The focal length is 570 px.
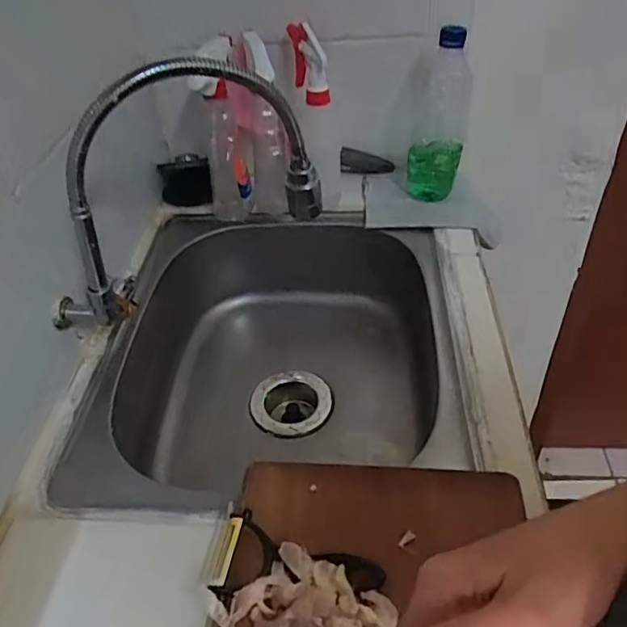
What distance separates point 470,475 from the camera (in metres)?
0.474

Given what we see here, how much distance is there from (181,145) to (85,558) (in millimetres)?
599

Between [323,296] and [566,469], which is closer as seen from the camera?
[323,296]

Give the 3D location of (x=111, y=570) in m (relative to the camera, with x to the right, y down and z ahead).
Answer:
(-0.162, 0.206, 0.455)

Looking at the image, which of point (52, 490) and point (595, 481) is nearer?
point (52, 490)

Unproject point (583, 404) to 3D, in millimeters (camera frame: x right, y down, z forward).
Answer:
(740, 249, 1558)

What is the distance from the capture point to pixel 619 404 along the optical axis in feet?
5.208

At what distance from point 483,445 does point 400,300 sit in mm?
355

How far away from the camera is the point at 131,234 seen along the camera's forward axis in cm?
77.6

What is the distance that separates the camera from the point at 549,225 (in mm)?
936

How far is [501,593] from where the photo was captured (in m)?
0.229

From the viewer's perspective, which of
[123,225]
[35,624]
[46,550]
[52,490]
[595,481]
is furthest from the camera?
[595,481]

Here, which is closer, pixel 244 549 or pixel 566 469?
pixel 244 549

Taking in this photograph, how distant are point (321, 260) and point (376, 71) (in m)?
0.305

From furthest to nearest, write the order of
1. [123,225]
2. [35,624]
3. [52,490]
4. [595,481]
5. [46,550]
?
[595,481] → [123,225] → [52,490] → [46,550] → [35,624]

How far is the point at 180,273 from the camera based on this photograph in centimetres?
82.7

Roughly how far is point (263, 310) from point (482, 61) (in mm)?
476

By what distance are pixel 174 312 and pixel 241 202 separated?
0.650ft

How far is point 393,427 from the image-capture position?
70.5 centimetres

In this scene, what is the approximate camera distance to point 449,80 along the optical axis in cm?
74.5

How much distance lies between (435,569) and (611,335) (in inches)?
53.44

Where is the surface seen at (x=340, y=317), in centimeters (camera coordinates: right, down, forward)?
(4.3, 0.6, 90.6)

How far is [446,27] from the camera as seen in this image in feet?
2.255
